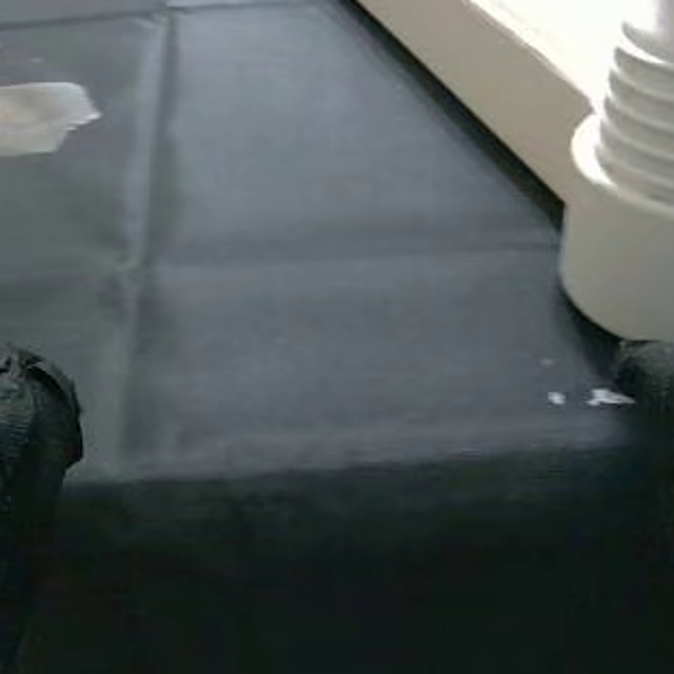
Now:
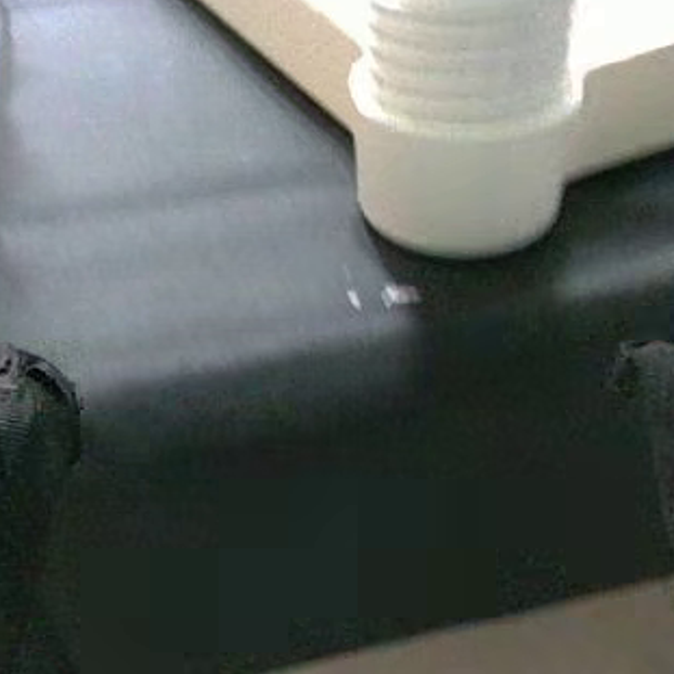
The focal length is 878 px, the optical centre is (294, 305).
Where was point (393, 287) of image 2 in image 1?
[596, 381]
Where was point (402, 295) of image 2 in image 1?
[607, 394]
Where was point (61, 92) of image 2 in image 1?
[226, 110]
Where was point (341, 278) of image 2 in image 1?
[534, 362]
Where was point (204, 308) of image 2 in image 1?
[378, 385]
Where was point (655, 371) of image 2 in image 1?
on the gripper
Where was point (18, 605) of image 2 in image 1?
on the gripper
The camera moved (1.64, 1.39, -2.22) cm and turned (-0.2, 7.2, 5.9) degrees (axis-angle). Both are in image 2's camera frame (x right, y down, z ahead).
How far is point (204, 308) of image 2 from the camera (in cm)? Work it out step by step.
In image 1: (378, 385)
Lens distortion: small
With the camera's turn undone = (378, 385) rotated by (0.2, -7.2, -5.9) degrees = (275, 378)
Shift in x = 275 − 204 = 71 px
Pixels from centre = 275 − 294 = -19 px
Depth = (focal length × move right − pixels from centre × move ahead) ÷ shift = (878 × 1.64 − (-19) × (-2.22)) ÷ 71 = (1439.92 − 42.18) ÷ 71 = 1397.74 ÷ 71 = 19.7 cm
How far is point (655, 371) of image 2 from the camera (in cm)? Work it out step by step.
In image 1: it moves with the camera, so can't triangulate
Estimated depth ≈ 9.7 cm
